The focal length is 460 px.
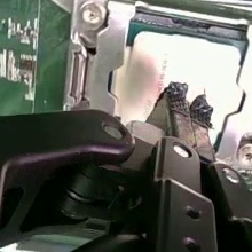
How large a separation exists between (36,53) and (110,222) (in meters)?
0.085

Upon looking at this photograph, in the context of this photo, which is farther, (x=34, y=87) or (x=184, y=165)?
(x=34, y=87)

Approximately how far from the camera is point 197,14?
16.0 cm

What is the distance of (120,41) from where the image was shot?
6.38 inches

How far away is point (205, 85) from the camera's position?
17.0 cm

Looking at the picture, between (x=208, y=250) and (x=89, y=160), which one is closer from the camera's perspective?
(x=208, y=250)

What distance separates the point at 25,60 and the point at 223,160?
87mm

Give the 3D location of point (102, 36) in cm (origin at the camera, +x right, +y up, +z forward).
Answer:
(-0.8, 3.1, 16.1)

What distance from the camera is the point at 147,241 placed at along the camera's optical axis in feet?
0.278

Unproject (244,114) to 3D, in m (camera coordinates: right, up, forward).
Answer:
(0.046, 0.004, 0.174)

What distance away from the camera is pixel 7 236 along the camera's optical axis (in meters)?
0.096

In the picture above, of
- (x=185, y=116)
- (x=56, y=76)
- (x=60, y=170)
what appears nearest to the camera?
(x=60, y=170)

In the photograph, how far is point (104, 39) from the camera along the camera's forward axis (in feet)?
0.532

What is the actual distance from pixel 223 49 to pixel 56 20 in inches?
2.39

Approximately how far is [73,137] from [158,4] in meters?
0.075

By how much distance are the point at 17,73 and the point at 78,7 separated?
0.037 metres

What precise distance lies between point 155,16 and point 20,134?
0.084 meters

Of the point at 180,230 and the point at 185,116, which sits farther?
the point at 185,116

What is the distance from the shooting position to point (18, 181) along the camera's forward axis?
91 mm

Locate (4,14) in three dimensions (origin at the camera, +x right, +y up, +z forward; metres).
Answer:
(-0.043, 0.040, 0.166)

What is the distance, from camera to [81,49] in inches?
6.49

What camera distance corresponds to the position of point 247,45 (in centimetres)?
16.2

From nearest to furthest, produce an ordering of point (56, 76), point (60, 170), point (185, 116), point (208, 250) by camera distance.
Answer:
1. point (208, 250)
2. point (60, 170)
3. point (185, 116)
4. point (56, 76)
